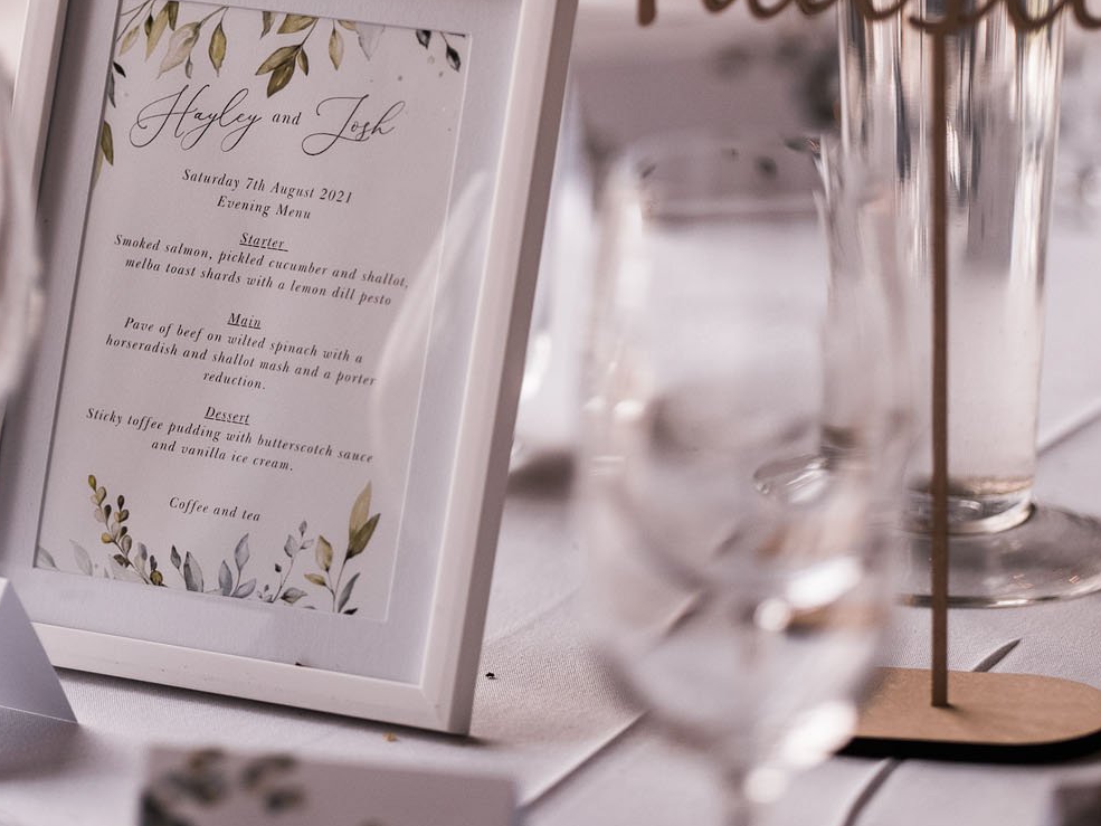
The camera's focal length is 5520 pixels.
Judging from the image, how far is the white card with leaf print seen at (x=255, y=303) from the wine glass seen at (x=742, y=571) in metres? Tell me briefly.
Answer:
Just about 0.3m.
What would you say the width of the white card with leaf print seen at (x=255, y=303) is in metres? Tell me briefly.
Answer:
0.1m wide.
Pick the nearer of the wine glass seen at (x=742, y=571) and the white card with leaf print seen at (x=255, y=303). Answer in a sentence.
Answer:
It looks like the wine glass is nearer.
